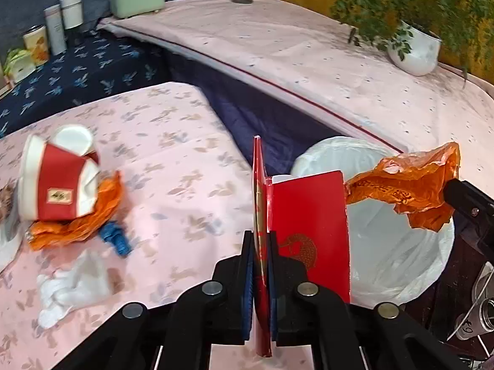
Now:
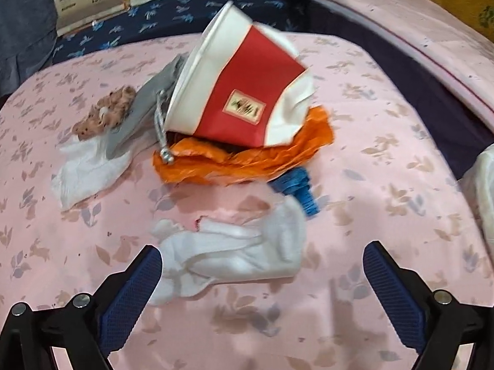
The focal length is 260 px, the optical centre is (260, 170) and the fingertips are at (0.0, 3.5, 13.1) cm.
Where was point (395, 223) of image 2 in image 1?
[193, 247]
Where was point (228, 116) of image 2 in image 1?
[51, 205]
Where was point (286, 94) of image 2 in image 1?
[82, 179]
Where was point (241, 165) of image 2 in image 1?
[71, 231]
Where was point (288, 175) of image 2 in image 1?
[103, 230]
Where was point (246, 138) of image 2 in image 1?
[66, 215]
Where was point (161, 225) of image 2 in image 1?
[39, 279]
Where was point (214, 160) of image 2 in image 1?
[54, 232]
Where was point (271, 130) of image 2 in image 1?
[80, 205]
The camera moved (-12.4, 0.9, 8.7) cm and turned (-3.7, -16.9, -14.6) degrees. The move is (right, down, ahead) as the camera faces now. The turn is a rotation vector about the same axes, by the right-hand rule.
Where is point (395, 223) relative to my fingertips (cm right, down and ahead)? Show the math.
In image 1: (193, 247)
Lens distortion: too large to triangulate
Depth ≈ 19.9 cm
Right of the camera ≈ 11.7 cm
Down from the camera ≈ 4.5 cm
Offset = (right, down, depth) − fingertips = (11.7, 4.5, 19.9) − (0.0, 3.5, 13.1) = (11.7, 1.0, 6.8) cm
Between the fingers? no
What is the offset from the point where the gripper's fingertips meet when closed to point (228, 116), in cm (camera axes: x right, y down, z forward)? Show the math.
In image 1: (51, 205)
Lens distortion: too large to triangulate
Depth ≈ 16.5 cm
Right of the camera = (x − centre x) × depth ÷ focal length = (228 − 260) × 16.5 ÷ 260 = -2.0 cm
Down from the camera = (y − centre y) × depth ÷ focal length = (116 − 170) × 16.5 ÷ 260 = -3.4 cm
Offset = (right, down, depth) − fingertips = (-2.0, -3.4, 16.5) − (0.0, 3.5, 13.1) = (-2.0, -6.9, 3.4) cm
Between the fingers? no
